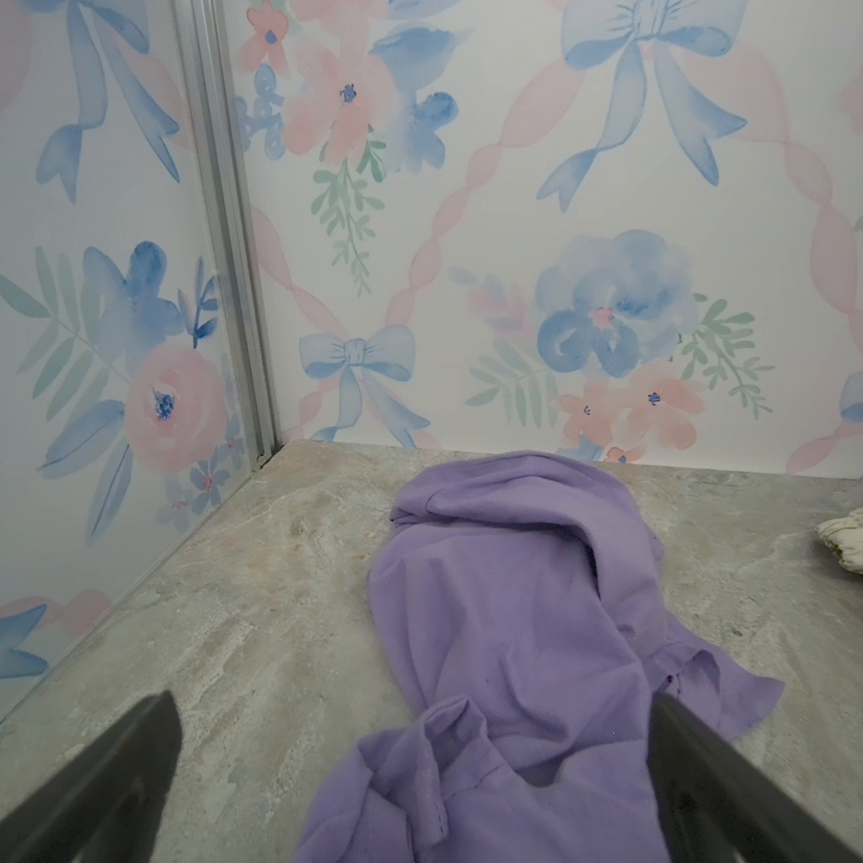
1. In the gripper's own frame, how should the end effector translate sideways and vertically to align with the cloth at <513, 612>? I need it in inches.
2.3 inches right, 3.9 inches down
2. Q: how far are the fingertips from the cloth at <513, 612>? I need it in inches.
6.7 inches
